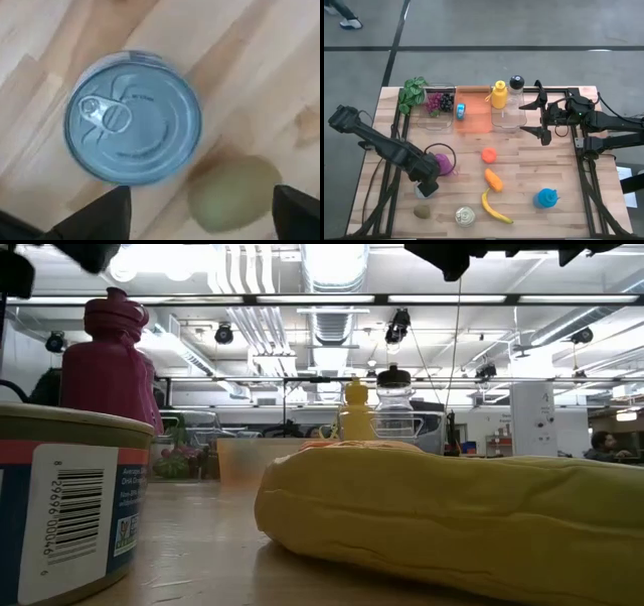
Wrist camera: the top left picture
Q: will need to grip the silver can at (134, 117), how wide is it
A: 8.4 centimetres.
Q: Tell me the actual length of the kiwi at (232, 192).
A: 7.4 centimetres.
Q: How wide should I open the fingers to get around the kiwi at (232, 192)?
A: 4.9 centimetres.
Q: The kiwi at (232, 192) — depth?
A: 24.6 centimetres.
